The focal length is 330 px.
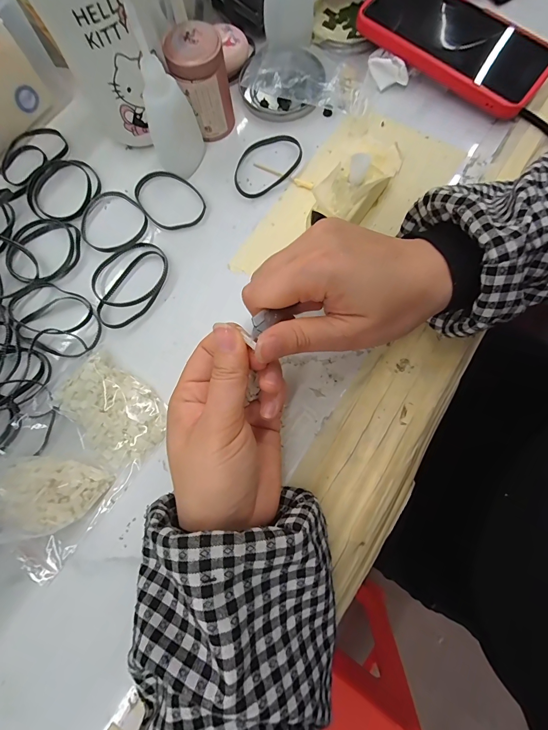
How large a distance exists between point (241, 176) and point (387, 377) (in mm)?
218

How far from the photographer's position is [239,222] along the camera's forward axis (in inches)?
11.21

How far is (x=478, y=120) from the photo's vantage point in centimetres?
29.8

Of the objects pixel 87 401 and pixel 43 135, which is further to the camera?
pixel 43 135

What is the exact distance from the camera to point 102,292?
0.27 meters

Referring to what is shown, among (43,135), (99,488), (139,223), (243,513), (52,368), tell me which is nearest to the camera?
(243,513)

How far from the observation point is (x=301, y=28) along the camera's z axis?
1.001 feet

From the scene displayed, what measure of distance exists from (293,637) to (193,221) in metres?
0.30

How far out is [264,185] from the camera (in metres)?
0.29

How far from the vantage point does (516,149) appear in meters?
0.28

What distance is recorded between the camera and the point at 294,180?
11.37 inches

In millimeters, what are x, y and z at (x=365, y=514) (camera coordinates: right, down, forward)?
(61, 101, 221)

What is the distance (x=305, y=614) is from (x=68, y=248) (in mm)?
319

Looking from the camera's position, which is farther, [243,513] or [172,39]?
[172,39]

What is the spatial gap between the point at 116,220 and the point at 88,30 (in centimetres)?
11.9

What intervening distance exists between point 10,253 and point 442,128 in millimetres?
399

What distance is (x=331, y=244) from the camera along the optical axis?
0.569 ft

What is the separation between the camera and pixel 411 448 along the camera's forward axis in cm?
23.3

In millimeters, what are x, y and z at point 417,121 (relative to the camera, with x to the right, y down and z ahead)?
(131, -221, 299)

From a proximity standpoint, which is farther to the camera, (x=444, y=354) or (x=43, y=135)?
(x=43, y=135)

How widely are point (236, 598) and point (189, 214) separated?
0.917ft

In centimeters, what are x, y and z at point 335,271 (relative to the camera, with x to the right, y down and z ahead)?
(3.2, -4.9, 17.0)

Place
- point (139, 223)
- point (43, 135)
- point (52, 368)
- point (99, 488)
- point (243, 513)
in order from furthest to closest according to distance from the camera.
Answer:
point (43, 135) → point (139, 223) → point (52, 368) → point (99, 488) → point (243, 513)
